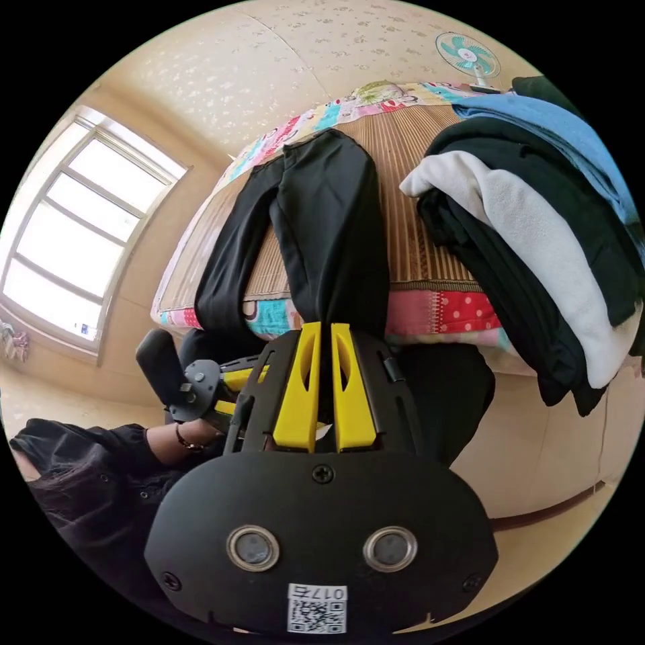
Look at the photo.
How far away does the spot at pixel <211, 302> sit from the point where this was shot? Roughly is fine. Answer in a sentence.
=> Along the camera's viewing axis, the spot at pixel <211, 302> is 40 cm out.
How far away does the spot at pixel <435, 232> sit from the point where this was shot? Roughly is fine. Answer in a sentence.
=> Along the camera's viewing axis, the spot at pixel <435, 232> is 19 cm out.
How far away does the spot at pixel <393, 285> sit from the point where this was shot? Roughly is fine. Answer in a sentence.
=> Along the camera's viewing axis, the spot at pixel <393, 285> is 23 cm out.
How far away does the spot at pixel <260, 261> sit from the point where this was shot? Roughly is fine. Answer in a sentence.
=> Along the camera's viewing axis, the spot at pixel <260, 261> is 37 cm out.
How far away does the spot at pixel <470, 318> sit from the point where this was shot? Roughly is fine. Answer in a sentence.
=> Along the camera's viewing axis, the spot at pixel <470, 318> is 18 cm out.
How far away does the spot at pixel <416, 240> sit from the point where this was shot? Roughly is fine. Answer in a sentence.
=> Along the camera's viewing axis, the spot at pixel <416, 240> is 23 cm out.
